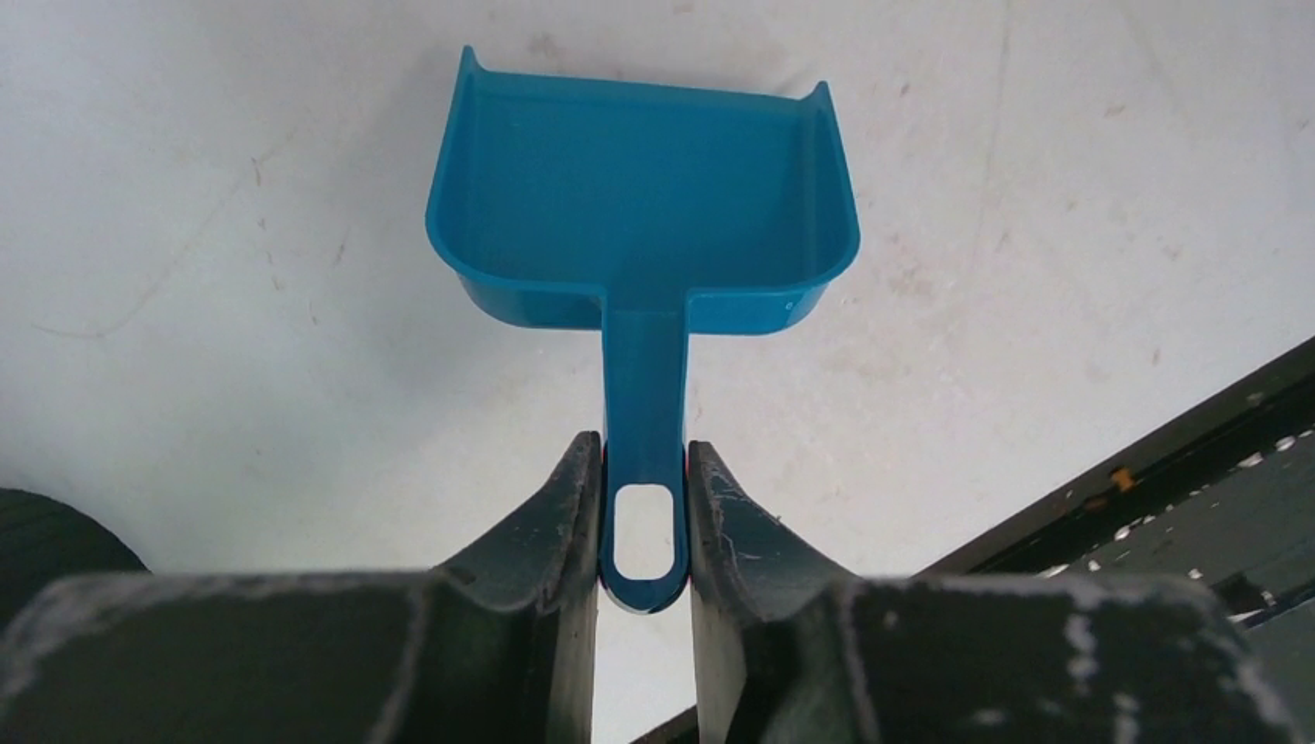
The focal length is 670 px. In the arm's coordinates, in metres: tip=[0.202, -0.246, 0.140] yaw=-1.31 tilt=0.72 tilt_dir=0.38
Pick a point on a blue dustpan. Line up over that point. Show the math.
Blue dustpan: pixel (641, 216)
Spot straight below the gripper: (654, 453)
Gap right in the image ≈ -0.010 m
Gap up in the image ≈ 0.056 m
Image right, in the arm's axes = (cos(yaw), sin(yaw)) = (cos(-1.31), sin(-1.31)) = (0.258, -0.966)
Image up, in the arm's axes = (-sin(yaw), cos(yaw)) = (0.966, 0.258)
Move = gap right × image right + gap up × image up = -0.010 × (0.258, -0.966) + 0.056 × (0.966, 0.258) = (0.052, 0.024) m
Target = tip + move = (0.202, -0.246) + (0.052, 0.024) = (0.254, -0.222) m
Length of the move = √(0.052² + 0.024²) = 0.057 m
Lined up before moving (within 0.02 m)? 0.057 ≥ 0.02, so no
